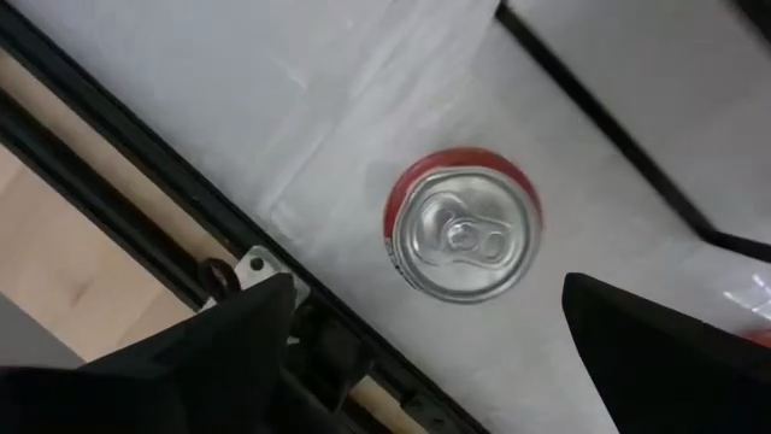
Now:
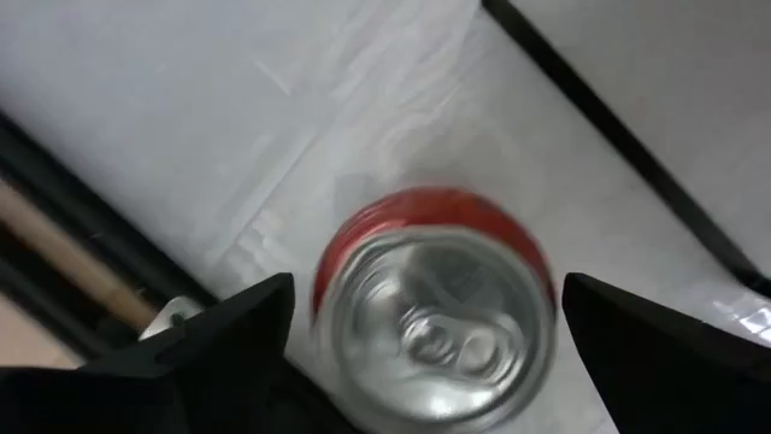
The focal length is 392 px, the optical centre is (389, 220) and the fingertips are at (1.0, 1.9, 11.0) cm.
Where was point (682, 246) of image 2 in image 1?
[651, 207]
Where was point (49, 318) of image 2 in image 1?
[157, 262]
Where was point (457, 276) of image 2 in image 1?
[480, 196]
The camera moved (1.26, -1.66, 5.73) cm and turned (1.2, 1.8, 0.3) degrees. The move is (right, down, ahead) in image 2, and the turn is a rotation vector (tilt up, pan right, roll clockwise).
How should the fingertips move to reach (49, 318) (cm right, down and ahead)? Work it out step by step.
In image 1: (157, 262)
Lens distortion: small
With the camera's turn undone = (157, 262) rotated by (-1.2, -1.8, -0.3) degrees = (140, 273)
Shift in x = 140 − 49 = 91 px
Pixels from centre = 140 − 389 = -249 px
Depth = (focal length × move right − pixels from centre × move ahead) / shift = (392 × 1.26 − (-249) × 5.73) / 91 = (493.92 − (-1426.77)) / 91 = 1920.69 / 91 = 21.1 cm
Right of the camera ≈ -18.5 cm
Down from the camera ≈ 5.4 cm
Offset = (right, down, depth) − fingertips = (-18.5, 5.4, 21.1) − (1.0, 1.9, 11.0) = (-19.5, 3.5, 10.1) cm
Between the fingers? no
